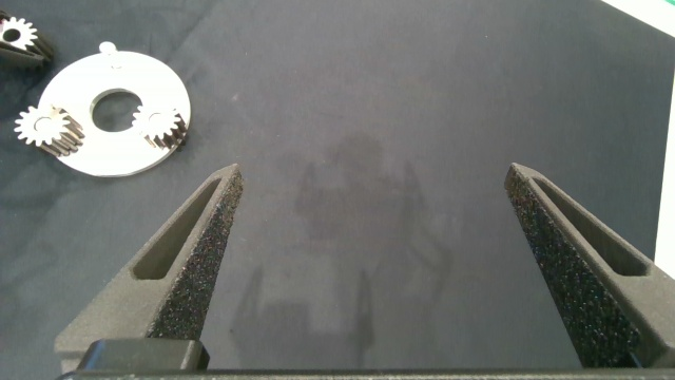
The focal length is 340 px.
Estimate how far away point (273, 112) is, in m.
0.379
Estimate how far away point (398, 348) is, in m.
0.329
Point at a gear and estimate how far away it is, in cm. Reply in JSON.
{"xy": [47, 128], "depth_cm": 30.9}
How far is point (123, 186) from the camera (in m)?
0.332
